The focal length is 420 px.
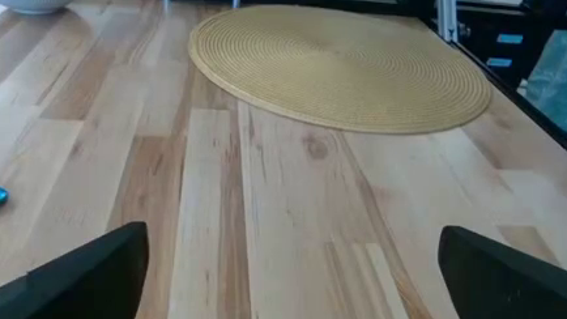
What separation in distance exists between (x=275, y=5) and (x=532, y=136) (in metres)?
0.45

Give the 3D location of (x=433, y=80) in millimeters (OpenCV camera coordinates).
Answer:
(189, -100, 549)

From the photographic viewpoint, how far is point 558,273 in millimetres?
80

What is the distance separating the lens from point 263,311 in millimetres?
240

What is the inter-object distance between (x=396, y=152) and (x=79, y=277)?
0.35 m

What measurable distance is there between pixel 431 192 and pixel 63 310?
330mm

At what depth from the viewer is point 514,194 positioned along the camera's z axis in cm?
37.0

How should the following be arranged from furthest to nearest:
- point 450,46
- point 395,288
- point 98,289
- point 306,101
point 450,46
point 306,101
point 395,288
point 98,289

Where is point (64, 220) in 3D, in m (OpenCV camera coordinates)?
(-0.146, 0.040, 0.274)

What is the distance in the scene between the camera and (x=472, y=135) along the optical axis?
44.6 cm

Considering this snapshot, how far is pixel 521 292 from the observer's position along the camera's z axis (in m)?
0.08

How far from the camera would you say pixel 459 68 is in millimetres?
596

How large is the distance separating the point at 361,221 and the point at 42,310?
27.1cm

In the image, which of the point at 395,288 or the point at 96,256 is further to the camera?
the point at 395,288

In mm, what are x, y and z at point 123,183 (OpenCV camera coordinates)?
(-120, 18, 311)

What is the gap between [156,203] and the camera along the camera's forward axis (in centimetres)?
29.9

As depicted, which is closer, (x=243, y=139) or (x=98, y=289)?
(x=98, y=289)

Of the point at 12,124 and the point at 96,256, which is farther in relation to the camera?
the point at 12,124

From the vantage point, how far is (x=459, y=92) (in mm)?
528

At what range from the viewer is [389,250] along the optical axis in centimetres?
29.5

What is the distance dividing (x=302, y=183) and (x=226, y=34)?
32.5 cm

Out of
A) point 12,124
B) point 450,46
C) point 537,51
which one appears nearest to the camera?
point 12,124

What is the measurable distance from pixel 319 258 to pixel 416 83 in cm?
33.2
